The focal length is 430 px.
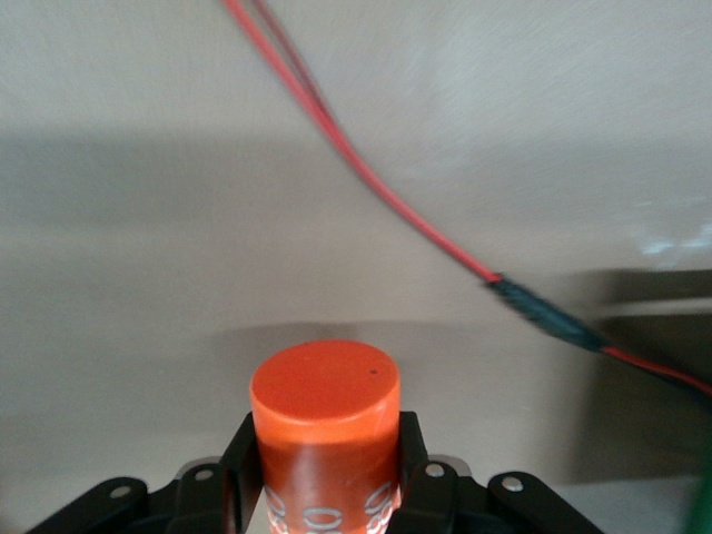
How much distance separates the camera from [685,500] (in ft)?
0.723

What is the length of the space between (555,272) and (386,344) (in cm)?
7.6

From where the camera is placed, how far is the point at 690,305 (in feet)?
0.614

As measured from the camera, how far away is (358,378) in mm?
131

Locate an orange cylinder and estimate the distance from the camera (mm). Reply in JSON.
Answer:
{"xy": [325, 439], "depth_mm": 115}

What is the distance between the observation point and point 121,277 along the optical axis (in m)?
0.160

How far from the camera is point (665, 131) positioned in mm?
161

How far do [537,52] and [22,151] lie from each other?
0.178m

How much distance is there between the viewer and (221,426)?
0.187 meters

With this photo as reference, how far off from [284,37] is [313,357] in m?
0.104

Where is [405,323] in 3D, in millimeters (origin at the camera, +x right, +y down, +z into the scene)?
(19, 21, 178)

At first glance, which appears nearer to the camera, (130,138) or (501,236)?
(130,138)

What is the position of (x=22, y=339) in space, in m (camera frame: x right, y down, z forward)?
(-0.130, 0.026, 0.165)

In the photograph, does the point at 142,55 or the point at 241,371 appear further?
the point at 241,371

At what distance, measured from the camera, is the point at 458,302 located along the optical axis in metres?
0.177

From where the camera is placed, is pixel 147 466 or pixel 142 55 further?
pixel 147 466

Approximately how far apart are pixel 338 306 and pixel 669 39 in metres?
0.152

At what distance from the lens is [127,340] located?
169 mm
